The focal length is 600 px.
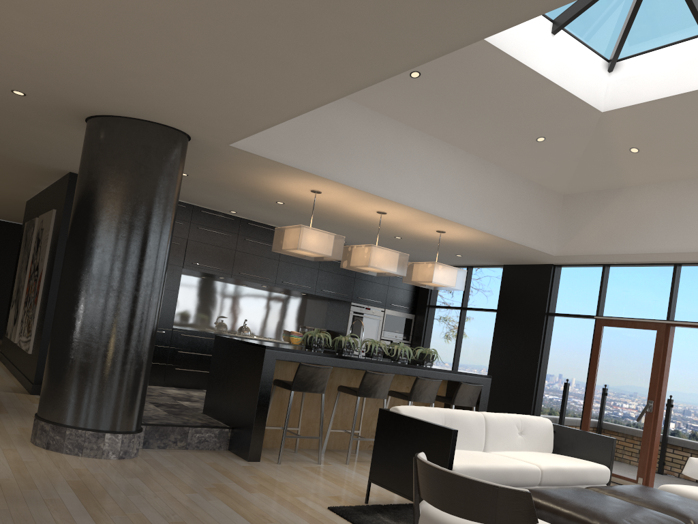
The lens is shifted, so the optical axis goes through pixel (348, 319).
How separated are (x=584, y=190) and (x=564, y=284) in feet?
4.60

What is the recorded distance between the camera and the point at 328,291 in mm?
9546

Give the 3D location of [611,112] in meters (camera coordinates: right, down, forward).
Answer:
(2.66, -2.10, 6.10)

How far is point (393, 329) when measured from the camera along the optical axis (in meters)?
10.4

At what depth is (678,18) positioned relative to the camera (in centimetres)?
534

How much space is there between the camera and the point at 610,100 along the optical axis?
607 cm

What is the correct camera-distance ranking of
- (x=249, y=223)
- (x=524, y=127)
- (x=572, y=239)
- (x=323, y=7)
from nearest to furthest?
(x=323, y=7), (x=524, y=127), (x=572, y=239), (x=249, y=223)

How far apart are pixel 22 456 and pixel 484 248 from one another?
5968mm

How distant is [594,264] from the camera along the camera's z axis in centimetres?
804

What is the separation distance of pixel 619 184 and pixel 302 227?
13.0ft

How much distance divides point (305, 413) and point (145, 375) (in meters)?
2.01

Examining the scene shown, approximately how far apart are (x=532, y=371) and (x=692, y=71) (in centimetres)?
432

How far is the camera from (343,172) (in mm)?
5892

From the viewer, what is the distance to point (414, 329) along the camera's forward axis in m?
10.6

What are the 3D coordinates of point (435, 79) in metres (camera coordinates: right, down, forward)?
(0.81, -2.24, 5.61)

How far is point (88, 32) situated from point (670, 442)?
881 centimetres

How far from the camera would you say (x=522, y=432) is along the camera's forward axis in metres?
5.43

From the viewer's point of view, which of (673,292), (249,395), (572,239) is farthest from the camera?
(572,239)

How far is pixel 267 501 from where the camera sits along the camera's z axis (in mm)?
4324

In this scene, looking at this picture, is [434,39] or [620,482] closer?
[434,39]

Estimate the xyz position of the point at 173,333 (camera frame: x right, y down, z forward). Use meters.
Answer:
(-2.38, 0.19, 8.17)

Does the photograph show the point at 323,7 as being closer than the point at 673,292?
Yes
